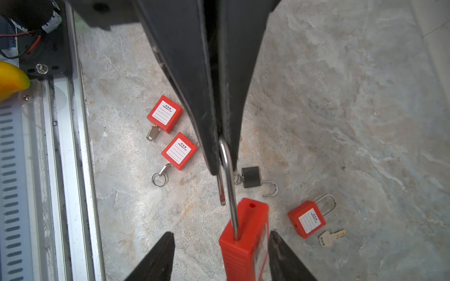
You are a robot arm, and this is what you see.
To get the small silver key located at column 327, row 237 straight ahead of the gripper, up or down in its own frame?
Down
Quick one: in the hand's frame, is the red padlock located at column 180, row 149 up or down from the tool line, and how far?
2.5 cm down
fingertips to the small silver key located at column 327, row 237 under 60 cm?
Yes
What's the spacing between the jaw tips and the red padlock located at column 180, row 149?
Approximately 17.7 cm
